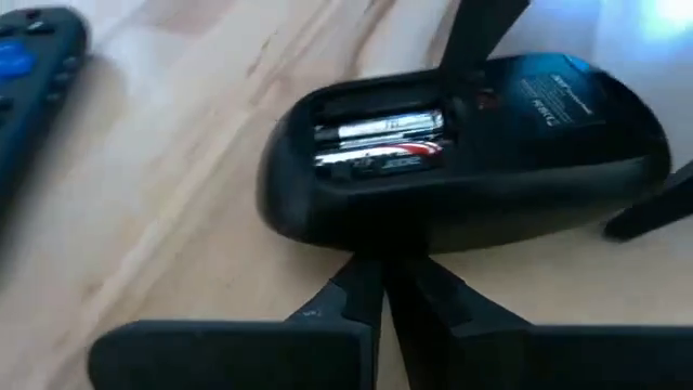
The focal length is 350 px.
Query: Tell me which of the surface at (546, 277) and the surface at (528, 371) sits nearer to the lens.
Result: Weighing the surface at (546, 277) against the surface at (528, 371) for camera distance, the nearer is the surface at (528, 371).
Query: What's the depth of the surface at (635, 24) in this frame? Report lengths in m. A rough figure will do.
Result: Relative to the camera, the surface at (635, 24) sits at a depth of 0.17 m.
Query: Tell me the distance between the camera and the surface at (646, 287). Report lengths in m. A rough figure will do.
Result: In this image, the depth of the surface at (646, 287) is roughly 0.10 m.
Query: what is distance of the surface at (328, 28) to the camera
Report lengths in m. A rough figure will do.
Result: The camera is separated from the surface at (328, 28) by 0.17 m.
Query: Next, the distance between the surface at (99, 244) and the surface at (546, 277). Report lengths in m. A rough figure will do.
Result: The surface at (99, 244) and the surface at (546, 277) are 0.14 m apart.
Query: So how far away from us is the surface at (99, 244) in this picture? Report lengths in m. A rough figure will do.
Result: The estimated depth of the surface at (99, 244) from the camera is 0.11 m.
